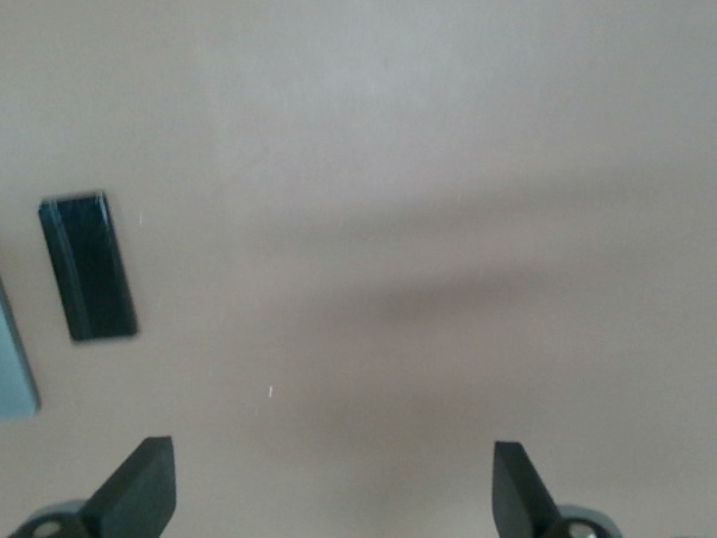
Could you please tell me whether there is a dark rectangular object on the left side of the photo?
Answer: Yes, there is a dark rectangular object on the left side.
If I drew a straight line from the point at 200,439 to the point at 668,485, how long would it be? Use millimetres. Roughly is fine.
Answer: 520 mm
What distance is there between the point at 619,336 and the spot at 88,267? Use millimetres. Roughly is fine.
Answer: 557 mm
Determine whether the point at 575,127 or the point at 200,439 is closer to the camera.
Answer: the point at 575,127
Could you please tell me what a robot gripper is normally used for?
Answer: Grasping and moving objects
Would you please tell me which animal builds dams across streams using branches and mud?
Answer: Beavers build dams across streams using branches and mud.
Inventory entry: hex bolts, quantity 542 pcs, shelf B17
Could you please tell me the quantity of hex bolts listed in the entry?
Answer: 542 pcs
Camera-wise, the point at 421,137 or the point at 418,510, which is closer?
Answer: the point at 421,137
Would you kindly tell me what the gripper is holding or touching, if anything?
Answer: The gripper doesn't appear to be holding anything.
